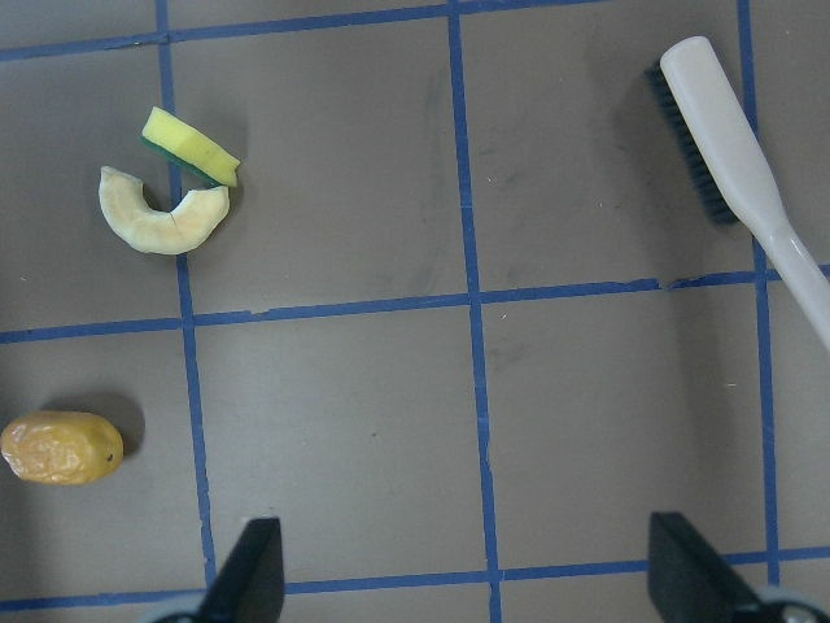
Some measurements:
Swinging the camera to the right, is the crescent lost from view earlier or later than the middle of the current shot?
(A) earlier (B) later
(A) earlier

If I push the crescent from its right side, will it move away from the centre or toward the centre of the photo?
(A) away from the centre (B) toward the centre
(A) away from the centre

